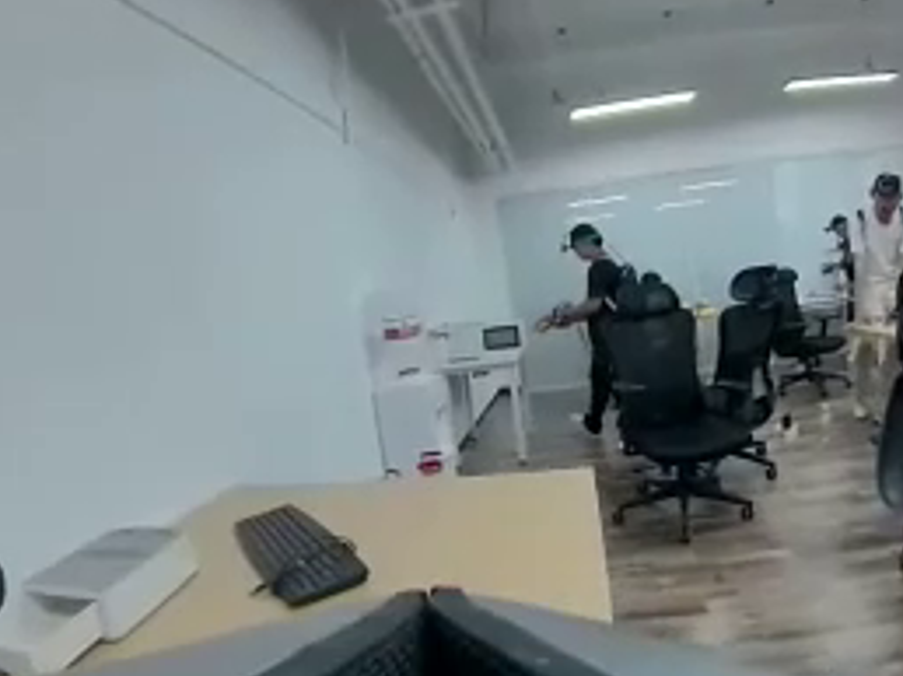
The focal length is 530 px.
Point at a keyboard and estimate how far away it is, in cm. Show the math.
Pixel: (302, 558)
Edge pixels: (255, 569), (340, 537)
Apparent size = √((340 - 255)² + (569 - 537)²) = 91 px
Real size ≈ 16.0 cm
Distance from the camera = focal length × real size / apparent size = 530 × 16.0 / 91 = 93.2 cm
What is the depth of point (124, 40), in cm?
114.3
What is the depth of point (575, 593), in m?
0.691
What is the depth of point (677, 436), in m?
2.212
